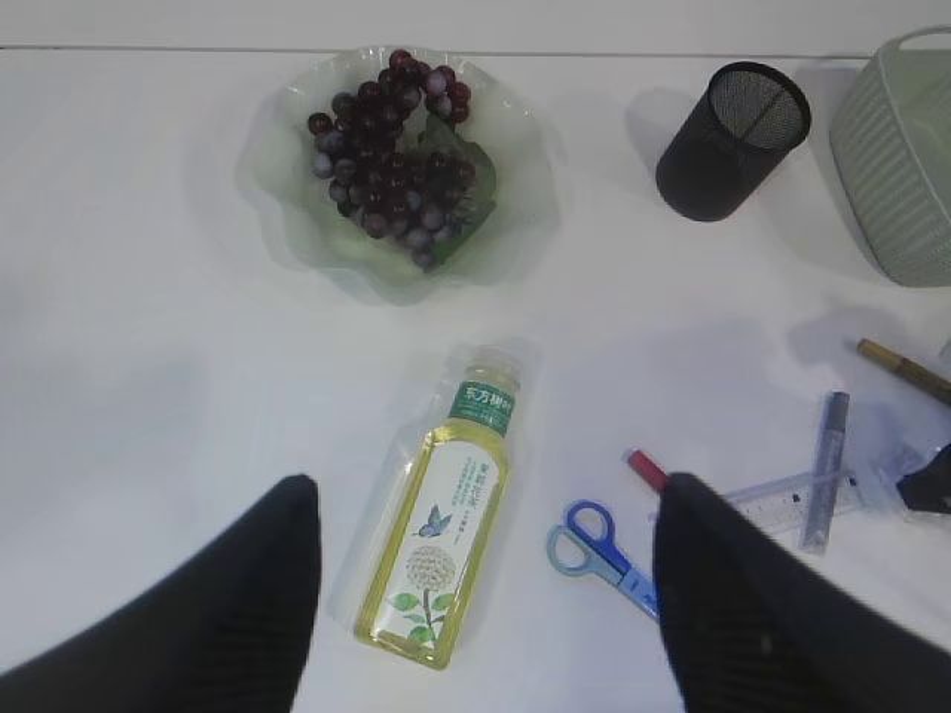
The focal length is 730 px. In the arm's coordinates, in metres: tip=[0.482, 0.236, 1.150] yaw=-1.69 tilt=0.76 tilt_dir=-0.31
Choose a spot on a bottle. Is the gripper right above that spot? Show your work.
Bottle: at (413, 608)
Where the gripper would land: (379, 595)
Gap right in the image ≈ 0.020 m
Gap up in the image ≈ -0.007 m
Image right, in the arm's axes = (cos(yaw), sin(yaw)) = (cos(-1.69), sin(-1.69)) = (-0.119, -0.993)
Image up, in the arm's axes = (-sin(yaw), cos(yaw)) = (0.993, -0.119)
Move = gap right × image right + gap up × image up = 0.020 × (-0.119, -0.993) + (-0.007) × (0.993, -0.119) = (-0.009, -0.019) m
Target = tip + move = (0.482, 0.236) + (-0.009, -0.019) = (0.473, 0.217) m
Length of the move = √((-0.009)² + (-0.019)²) = 0.021 m
Lined up (within 0.02 m)? 0.021 ≥ 0.02, so no
